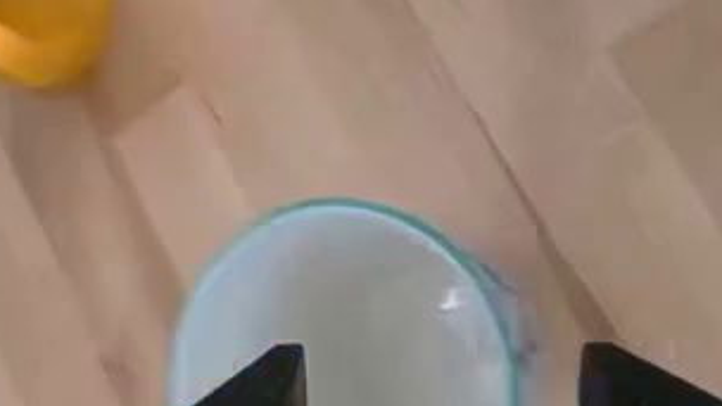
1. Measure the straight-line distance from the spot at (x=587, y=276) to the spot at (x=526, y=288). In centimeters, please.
approximately 2.1 cm
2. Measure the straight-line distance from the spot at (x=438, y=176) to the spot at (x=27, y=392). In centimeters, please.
approximately 20.5 cm
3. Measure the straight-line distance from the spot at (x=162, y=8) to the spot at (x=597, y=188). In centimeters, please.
approximately 19.2 cm
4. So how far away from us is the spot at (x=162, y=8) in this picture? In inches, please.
approximately 12.9 in
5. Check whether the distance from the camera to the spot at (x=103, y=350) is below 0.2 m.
no
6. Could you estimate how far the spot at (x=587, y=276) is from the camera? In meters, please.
approximately 0.256 m
